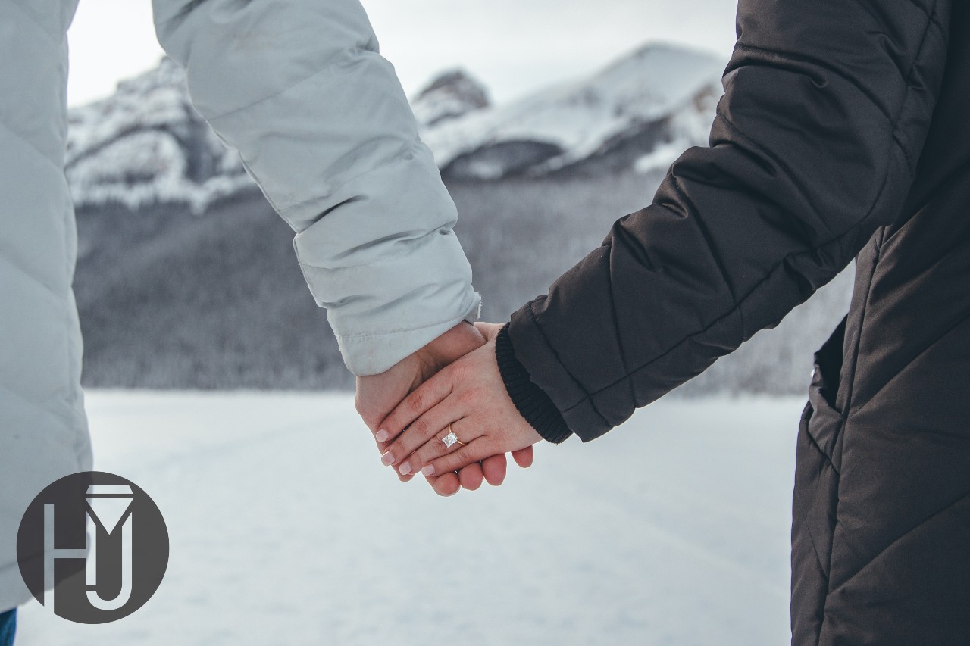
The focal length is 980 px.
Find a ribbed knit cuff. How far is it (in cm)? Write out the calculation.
Pixel: (527, 393)
Edges: (495, 339), (558, 442)
Span in the image = √((558 - 495)² + (442 - 339)²) = 121 px
Physical span ≈ 9.3 cm
Depth = focal length · physical span / span in the image = 980 · 9.3 / 121 = 75.3 cm
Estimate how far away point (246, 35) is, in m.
0.74
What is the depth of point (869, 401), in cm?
60.7
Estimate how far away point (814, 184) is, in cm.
60.5
